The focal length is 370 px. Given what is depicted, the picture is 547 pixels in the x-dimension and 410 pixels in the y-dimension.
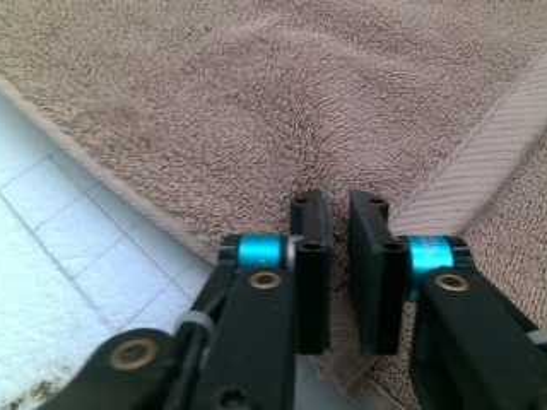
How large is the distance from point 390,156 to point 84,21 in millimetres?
147

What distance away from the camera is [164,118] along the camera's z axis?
0.434 feet

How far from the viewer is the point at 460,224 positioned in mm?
99

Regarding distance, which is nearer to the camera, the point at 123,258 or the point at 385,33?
the point at 123,258

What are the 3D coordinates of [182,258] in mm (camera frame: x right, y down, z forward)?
(-26, 15, 108)

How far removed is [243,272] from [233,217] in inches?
1.33

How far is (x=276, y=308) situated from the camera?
0.06 metres

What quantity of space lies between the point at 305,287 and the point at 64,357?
74 mm

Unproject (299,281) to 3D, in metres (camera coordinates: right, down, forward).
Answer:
(0.006, 0.016, 0.076)

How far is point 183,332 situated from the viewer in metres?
0.06

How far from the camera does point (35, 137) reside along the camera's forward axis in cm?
14.0

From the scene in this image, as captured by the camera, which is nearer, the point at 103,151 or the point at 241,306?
the point at 241,306

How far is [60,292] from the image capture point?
0.375ft

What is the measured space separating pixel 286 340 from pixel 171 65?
0.427ft

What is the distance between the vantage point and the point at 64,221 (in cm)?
12.7

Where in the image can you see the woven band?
(501, 128)

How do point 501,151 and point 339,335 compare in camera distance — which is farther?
point 501,151

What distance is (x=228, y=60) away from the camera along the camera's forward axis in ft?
0.50
